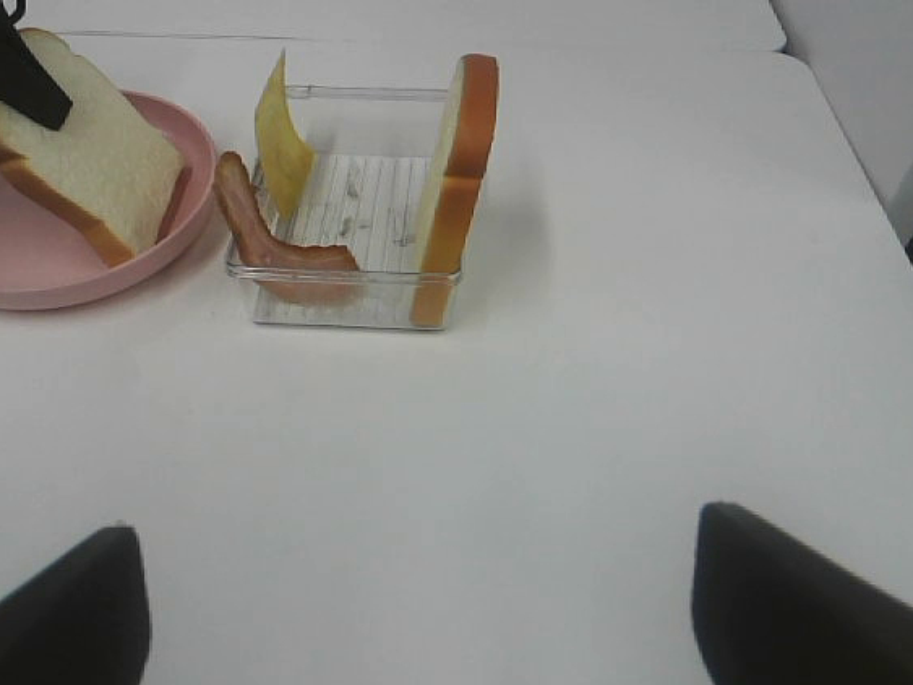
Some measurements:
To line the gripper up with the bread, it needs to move thirty millimetres right.
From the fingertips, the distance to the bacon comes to three hundred fifty-five millimetres.
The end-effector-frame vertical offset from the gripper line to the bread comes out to twenty-two millimetres up.
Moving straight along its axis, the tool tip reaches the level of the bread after two hundred ninety-five millimetres.
